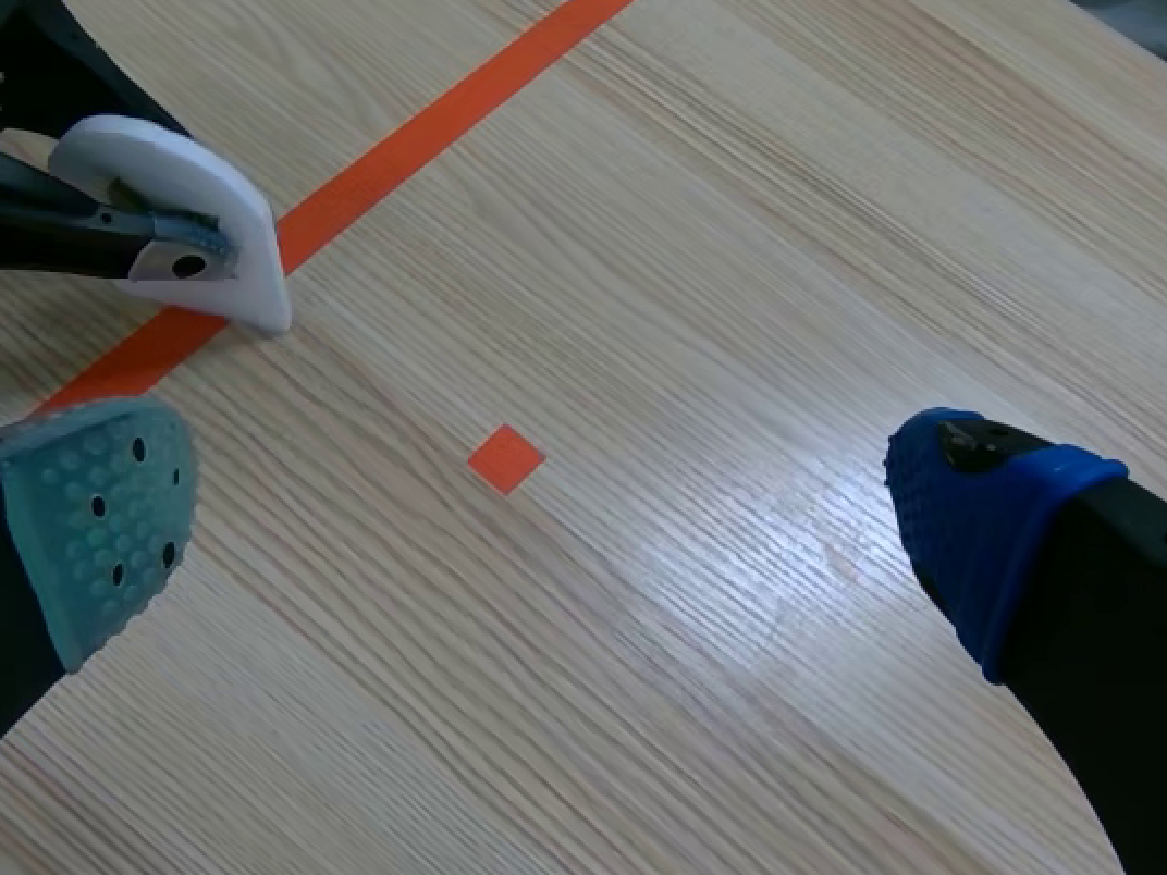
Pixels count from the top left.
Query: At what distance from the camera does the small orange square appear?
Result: ~305 mm
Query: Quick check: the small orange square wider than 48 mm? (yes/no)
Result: no
